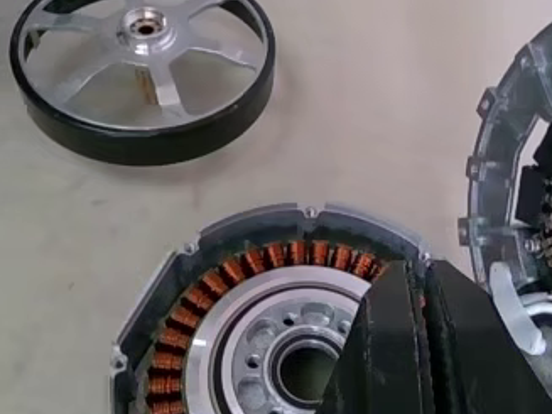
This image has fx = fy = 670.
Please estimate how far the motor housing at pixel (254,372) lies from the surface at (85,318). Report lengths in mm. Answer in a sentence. The motor housing at pixel (254,372) and the surface at (85,318) sit about 56 mm from each other.
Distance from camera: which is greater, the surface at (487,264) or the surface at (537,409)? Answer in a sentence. Between the surface at (487,264) and the surface at (537,409), the more distant from the lens is the surface at (487,264).
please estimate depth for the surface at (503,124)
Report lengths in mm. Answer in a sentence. From the lens, the surface at (503,124) is about 153 mm away.
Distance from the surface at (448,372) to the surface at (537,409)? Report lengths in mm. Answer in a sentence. The distance of the surface at (537,409) from the surface at (448,372) is about 10 mm.
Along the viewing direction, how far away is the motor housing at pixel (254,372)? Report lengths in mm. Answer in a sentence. By my estimate, the motor housing at pixel (254,372) is 157 mm from the camera.
